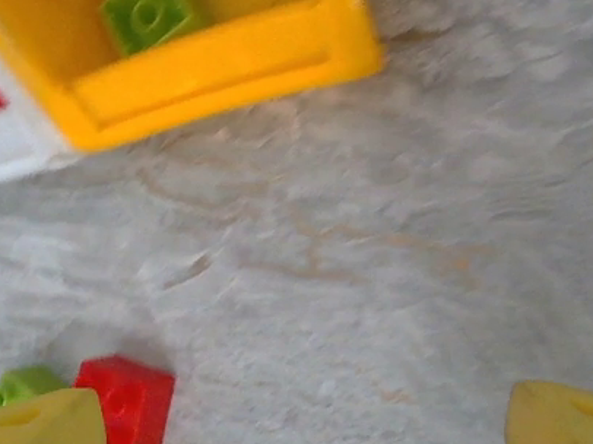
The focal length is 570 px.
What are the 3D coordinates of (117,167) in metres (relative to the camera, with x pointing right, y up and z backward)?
(-0.077, 0.024, -0.245)

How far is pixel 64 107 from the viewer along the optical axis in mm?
198

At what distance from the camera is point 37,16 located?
0.192 meters

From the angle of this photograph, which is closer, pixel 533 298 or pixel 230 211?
pixel 533 298

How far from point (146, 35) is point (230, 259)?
91 mm

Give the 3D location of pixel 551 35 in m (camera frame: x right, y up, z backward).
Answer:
(0.082, 0.060, -0.180)

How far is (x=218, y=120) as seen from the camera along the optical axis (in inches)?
8.94

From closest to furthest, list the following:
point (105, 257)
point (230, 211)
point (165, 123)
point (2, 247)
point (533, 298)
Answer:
point (533, 298)
point (165, 123)
point (230, 211)
point (105, 257)
point (2, 247)

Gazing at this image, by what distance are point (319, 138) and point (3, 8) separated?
113 mm

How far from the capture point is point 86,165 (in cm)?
25.2

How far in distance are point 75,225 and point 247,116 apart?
94 mm

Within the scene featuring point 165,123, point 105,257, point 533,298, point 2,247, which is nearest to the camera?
point 533,298

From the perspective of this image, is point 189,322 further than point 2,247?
No

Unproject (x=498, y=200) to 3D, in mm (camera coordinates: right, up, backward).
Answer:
(65, 7, -183)

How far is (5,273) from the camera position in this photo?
0.266 metres

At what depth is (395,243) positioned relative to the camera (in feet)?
0.640

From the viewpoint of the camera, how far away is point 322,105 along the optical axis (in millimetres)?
210

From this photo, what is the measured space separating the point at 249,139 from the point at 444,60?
0.257 ft

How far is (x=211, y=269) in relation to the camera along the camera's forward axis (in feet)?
0.730

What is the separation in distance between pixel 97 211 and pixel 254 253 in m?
0.079

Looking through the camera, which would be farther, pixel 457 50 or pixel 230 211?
pixel 230 211

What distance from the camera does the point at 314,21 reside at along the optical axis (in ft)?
0.548

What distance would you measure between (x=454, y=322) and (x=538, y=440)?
0.336 ft
